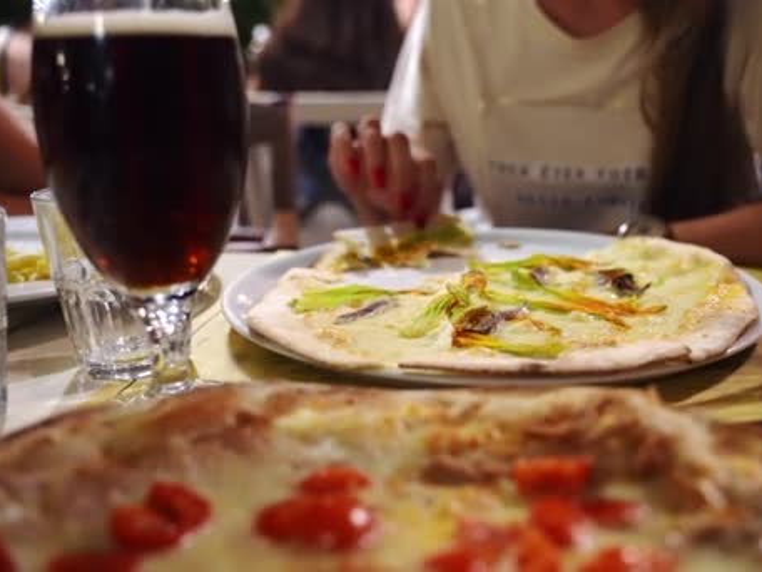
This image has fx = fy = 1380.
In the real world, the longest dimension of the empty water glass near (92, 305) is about 10.5cm.
